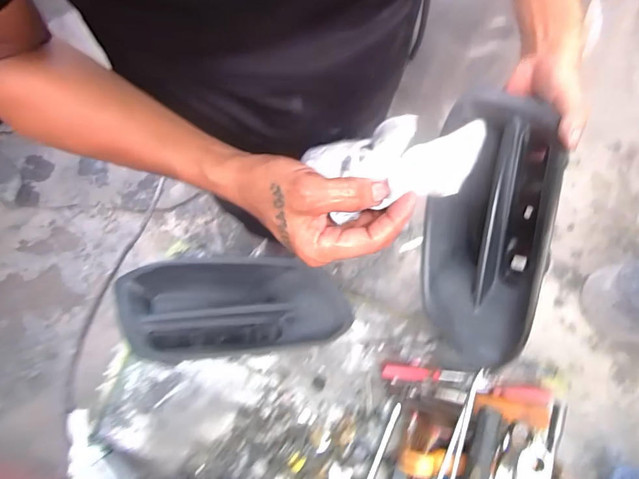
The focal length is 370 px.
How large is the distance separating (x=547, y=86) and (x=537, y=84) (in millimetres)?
17

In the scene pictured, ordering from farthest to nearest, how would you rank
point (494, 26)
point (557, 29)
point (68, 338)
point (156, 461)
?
point (68, 338) → point (494, 26) → point (156, 461) → point (557, 29)

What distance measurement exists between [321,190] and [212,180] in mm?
90

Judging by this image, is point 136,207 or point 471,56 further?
point 136,207

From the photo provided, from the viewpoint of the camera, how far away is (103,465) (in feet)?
1.48

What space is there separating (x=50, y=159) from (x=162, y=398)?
3.896ft

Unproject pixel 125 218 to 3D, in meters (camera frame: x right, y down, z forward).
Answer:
(-0.675, -0.071, 1.306)

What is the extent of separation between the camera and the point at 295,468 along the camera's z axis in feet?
1.62

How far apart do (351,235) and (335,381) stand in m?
0.33

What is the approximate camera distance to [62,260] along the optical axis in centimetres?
127.7

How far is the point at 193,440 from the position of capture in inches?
19.80

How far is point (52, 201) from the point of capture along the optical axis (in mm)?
1299

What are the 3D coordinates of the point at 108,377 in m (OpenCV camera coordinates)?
(-0.302, 0.198, 0.537)

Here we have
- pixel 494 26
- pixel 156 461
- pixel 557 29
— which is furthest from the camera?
pixel 494 26

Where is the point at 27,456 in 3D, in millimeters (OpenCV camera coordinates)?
(-838, 623, 1075)

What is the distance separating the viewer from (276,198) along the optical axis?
267 mm

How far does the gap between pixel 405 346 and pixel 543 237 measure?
0.26 m

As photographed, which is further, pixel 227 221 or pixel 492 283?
pixel 227 221

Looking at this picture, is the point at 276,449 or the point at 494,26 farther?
the point at 494,26

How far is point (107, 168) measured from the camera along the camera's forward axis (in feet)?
4.36

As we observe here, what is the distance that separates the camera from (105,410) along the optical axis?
49.6 centimetres

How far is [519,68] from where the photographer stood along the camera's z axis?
421mm

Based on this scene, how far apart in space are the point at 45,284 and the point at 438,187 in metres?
1.38
